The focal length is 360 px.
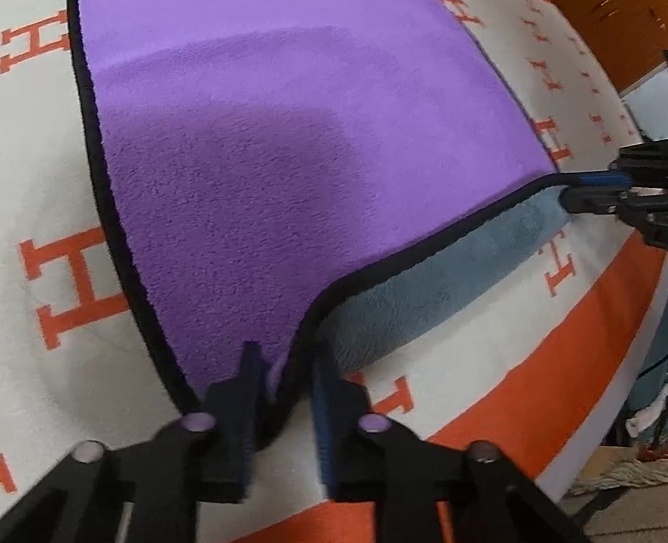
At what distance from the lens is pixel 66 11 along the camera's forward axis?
12.6cm

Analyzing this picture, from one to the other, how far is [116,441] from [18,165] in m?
0.124

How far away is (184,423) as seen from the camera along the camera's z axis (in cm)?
7.3

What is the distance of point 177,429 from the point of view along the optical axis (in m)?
0.070

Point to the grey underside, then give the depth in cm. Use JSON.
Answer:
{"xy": [429, 281], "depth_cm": 15.2}

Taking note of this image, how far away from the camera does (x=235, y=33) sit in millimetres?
157

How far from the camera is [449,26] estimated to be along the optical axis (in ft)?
0.779

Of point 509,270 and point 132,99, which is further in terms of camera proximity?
point 509,270

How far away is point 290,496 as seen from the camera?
124 mm

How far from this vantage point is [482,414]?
0.167 m

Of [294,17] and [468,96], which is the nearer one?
[294,17]

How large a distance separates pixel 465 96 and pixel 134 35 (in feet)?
0.678

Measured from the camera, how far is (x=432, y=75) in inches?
8.16

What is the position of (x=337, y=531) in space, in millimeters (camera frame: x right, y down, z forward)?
(6, 111, 127)

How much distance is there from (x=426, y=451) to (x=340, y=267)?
0.089 metres

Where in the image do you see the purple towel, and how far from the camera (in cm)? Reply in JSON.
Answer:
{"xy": [281, 111], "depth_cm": 15.5}

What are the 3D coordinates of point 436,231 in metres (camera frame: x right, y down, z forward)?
(0.051, -0.019, 0.173)

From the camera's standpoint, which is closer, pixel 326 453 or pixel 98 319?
pixel 326 453

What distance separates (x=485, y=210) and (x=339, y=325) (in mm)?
109
